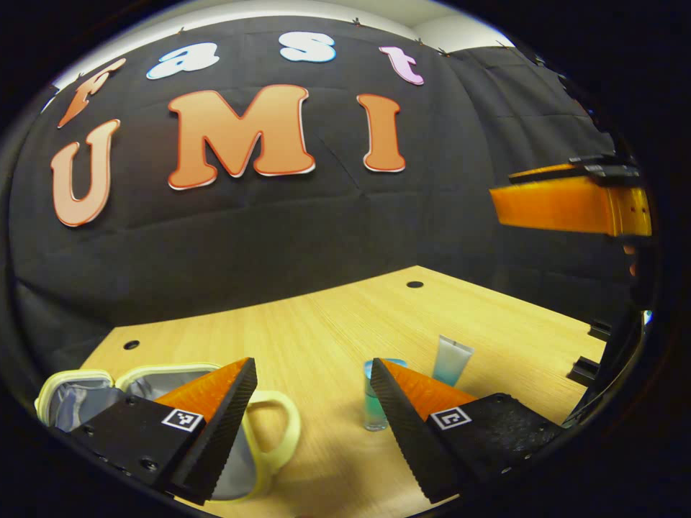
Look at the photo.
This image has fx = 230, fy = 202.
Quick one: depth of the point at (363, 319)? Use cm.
Close to 58.3 cm.
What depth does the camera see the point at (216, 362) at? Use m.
The point at (216, 362) sits about 0.396 m away.
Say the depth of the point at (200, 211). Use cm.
Its depth is about 50.5 cm.
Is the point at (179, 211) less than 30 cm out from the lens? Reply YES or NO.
NO.
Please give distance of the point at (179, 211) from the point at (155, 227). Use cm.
My estimate is 8.8 cm.
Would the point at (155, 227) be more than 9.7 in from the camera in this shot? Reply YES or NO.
YES.
